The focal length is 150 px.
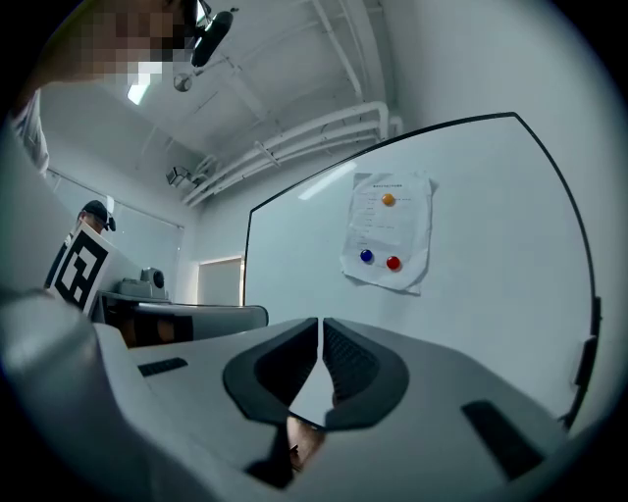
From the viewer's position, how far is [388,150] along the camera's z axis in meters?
0.379

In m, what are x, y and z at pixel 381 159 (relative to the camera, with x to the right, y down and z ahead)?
(0.193, -0.270, 0.387)

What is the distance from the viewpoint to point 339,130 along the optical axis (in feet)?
4.393

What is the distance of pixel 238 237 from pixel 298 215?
1.734m

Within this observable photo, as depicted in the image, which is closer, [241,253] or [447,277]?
[447,277]

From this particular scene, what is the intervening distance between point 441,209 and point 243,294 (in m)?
0.780

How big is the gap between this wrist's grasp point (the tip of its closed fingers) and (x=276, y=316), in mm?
446

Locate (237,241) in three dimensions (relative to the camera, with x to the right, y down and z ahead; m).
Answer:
(-1.099, -0.103, 1.926)

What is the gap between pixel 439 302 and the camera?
245mm

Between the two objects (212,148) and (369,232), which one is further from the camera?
(212,148)

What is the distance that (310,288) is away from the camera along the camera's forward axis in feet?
1.420

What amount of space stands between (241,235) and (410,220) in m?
2.031

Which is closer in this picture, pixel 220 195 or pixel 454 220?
pixel 454 220

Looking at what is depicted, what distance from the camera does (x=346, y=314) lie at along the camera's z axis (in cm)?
35.2

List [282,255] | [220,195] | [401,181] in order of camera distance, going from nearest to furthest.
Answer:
[401,181], [282,255], [220,195]

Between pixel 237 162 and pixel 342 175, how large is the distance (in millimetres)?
1842

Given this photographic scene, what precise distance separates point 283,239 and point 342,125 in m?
1.746

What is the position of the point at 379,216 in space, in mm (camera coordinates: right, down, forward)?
(159, -84, 360)

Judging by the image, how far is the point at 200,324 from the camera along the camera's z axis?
81 mm

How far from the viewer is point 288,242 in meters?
0.529

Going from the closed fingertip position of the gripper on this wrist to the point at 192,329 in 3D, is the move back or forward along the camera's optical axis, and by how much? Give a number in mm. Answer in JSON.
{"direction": "back", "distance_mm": 29}

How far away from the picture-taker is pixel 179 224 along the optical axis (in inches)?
85.30

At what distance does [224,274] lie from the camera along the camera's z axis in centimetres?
198.6

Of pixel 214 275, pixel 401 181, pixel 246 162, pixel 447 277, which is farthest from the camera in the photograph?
pixel 214 275

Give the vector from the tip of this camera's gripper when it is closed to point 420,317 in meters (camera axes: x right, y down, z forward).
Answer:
(0.224, 0.090, 0.153)

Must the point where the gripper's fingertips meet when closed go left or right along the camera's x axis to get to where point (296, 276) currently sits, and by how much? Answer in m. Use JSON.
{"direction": "left", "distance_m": 0.058}

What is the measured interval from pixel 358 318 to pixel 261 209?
0.638 meters
